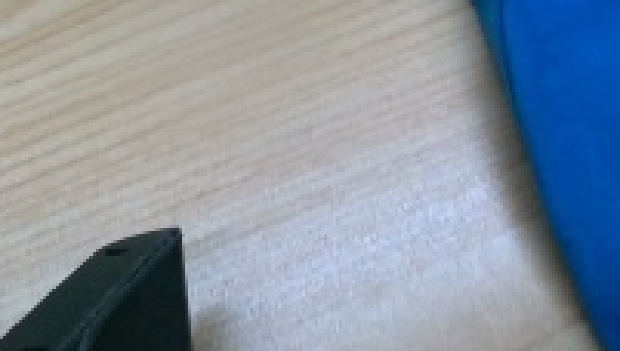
Distance from camera to pixel (387, 16) minus distance to pixel (340, 318): what is it, in inches?
1.3
Give me the depth of pixel (266, 109). Give it in inches.
5.0
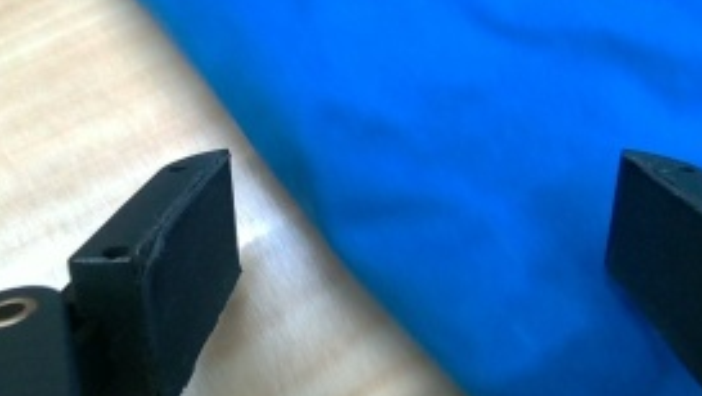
Give me the depth of the blue fabric seen at (541, 106). Give it in inches.
4.2
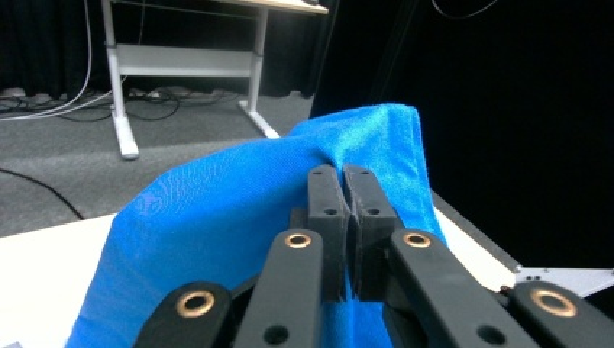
Give me the depth of the blue cloth seen at (239, 196). Give it in inches.
4.9
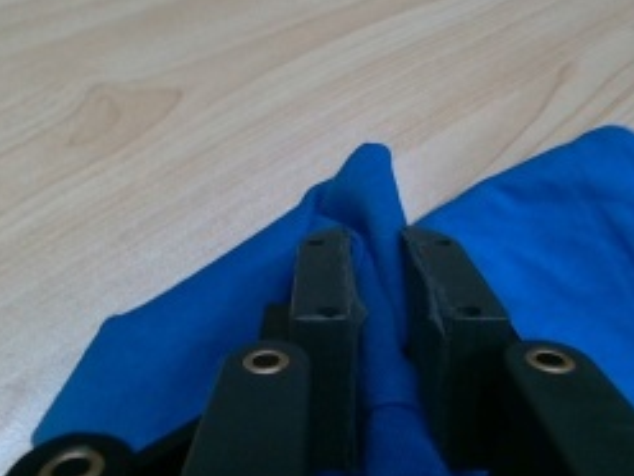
Give me the depth of the blue cloth seen at (568, 257). Give it in inches.
6.4
